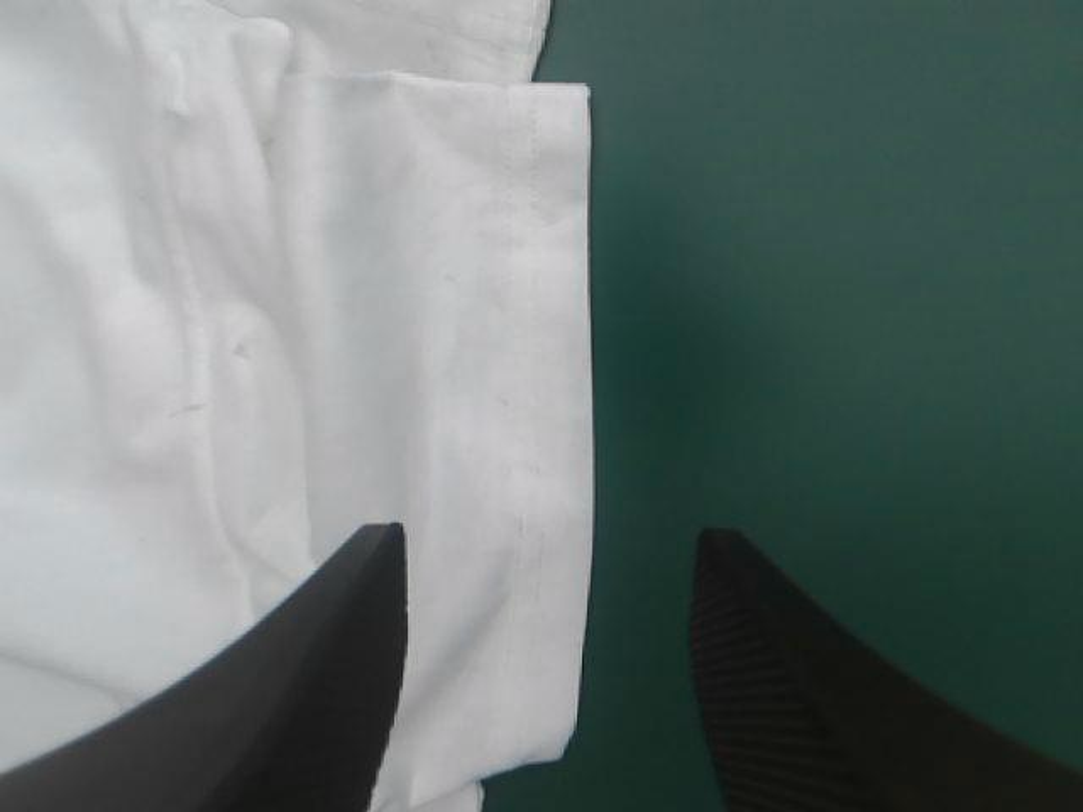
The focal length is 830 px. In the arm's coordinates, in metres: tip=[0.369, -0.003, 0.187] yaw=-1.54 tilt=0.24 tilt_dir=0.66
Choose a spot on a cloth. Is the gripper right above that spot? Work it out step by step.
Cloth: pixel (295, 266)
Where the gripper would land: (600, 419)
Gap right in the picture ≈ -0.086 m
Gap up in the picture ≈ 0.040 m
Picture right, in the arm's axes = (cos(yaw), sin(yaw)) = (cos(-1.54), sin(-1.54)) = (0.031, -1.000)
Picture up, in the arm's axes = (-sin(yaw), cos(yaw)) = (1.000, 0.031)
Move = gap right × picture right + gap up × picture up = -0.086 × (0.031, -1.000) + 0.040 × (1.000, 0.031) = (0.037, 0.087) m
Goal = tip + move = (0.369, -0.003) + (0.037, 0.087) = (0.406, 0.084) m
Length of the move = √(0.037² + 0.087²) = 0.095 m
Lined up (within 0.02 m)? 0.095 ≥ 0.02, so no
